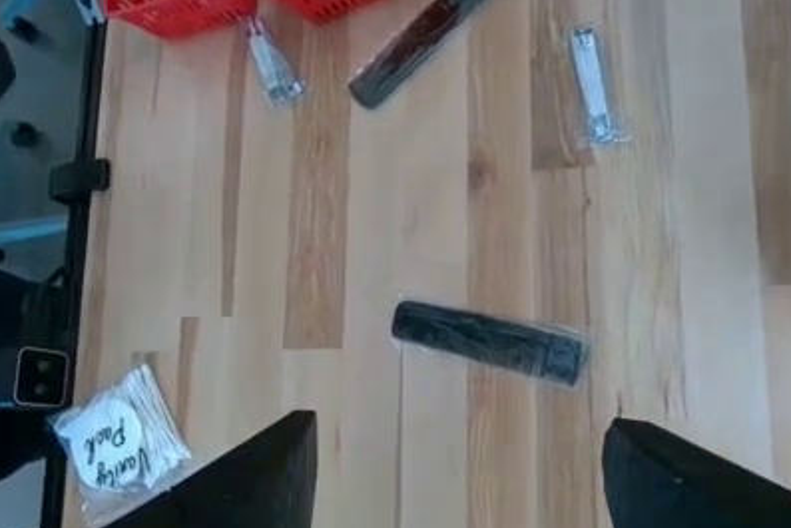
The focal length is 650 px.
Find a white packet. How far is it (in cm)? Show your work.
Pixel: (126, 447)
Opposite edges: (74, 469), (172, 420)
Apparent size = sqrt((172 - 74)^2 + (469 - 420)^2) = 110 px
Physical size ≈ 7.6 cm
Depth = focal length * physical size / apparent size = 650 * 7.6 / 110 = 44.9 cm
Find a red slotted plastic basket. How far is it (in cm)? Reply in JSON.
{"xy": [174, 6], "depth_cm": 48.4}
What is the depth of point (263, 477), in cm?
7.9
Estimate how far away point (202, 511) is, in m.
0.07
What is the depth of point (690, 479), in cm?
7.9
